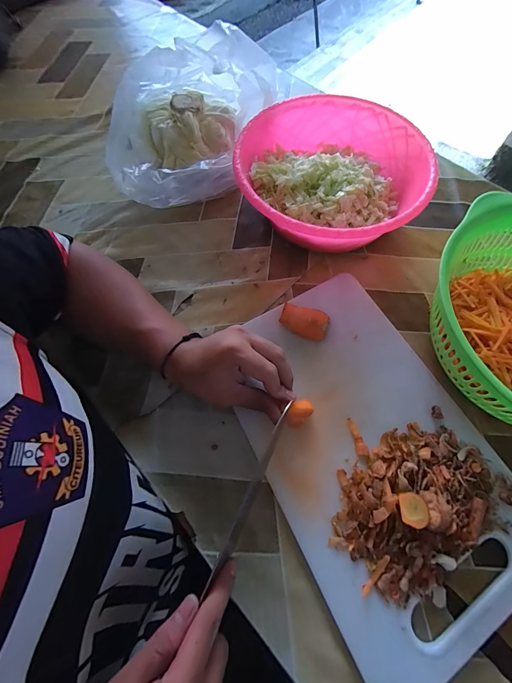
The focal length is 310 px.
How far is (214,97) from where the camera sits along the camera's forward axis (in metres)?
0.400

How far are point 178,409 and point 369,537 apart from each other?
0.701 ft

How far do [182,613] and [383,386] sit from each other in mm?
241

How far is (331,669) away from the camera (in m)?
0.275

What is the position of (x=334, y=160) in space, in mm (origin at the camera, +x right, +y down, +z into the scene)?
(103, -236, 351)

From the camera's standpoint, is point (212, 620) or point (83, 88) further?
point (83, 88)

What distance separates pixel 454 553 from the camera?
10.56 inches

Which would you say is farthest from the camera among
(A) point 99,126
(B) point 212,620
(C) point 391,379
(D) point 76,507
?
(A) point 99,126

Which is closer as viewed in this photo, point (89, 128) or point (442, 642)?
point (442, 642)

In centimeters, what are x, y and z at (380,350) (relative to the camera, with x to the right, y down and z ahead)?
(14.4, 0.4, 33.7)

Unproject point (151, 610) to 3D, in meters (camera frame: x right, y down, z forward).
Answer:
(-0.078, 0.209, 0.305)

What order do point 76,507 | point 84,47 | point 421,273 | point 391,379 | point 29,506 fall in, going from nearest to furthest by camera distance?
point 29,506
point 76,507
point 391,379
point 421,273
point 84,47

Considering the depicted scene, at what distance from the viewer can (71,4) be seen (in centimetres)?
64.3

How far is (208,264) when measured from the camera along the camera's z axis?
0.404m

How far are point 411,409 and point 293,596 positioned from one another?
189mm

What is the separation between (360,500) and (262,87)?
49.9 centimetres

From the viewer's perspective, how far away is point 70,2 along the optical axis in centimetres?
64.9

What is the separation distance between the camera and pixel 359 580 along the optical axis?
280mm

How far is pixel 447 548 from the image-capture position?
269 mm

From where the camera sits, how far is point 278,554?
0.301 metres

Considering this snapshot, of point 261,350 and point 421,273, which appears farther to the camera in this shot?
point 421,273

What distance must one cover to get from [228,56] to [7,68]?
1.574 ft

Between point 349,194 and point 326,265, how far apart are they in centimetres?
9.2
